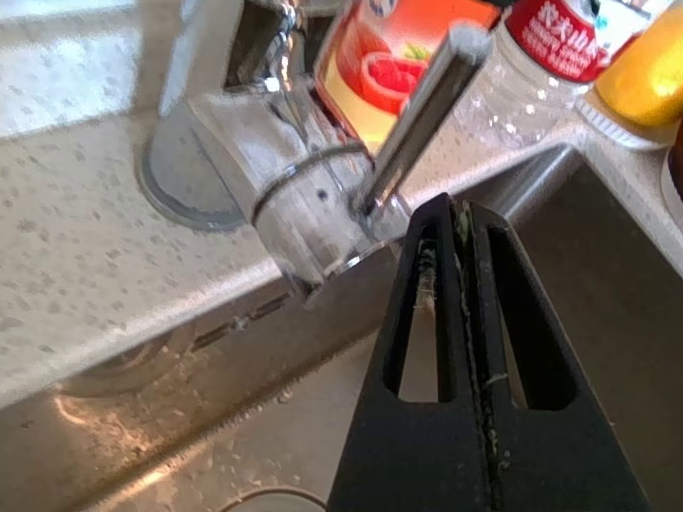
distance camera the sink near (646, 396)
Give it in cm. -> Around 41.5 cm.
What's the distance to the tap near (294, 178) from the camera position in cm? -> Around 18.1 cm.
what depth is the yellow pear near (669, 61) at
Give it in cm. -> Around 35.6 cm.
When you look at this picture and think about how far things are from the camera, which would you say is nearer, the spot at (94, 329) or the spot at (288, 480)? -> The spot at (94, 329).
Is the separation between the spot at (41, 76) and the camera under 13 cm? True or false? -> False.
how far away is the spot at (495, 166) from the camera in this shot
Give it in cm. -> Around 33.7 cm.
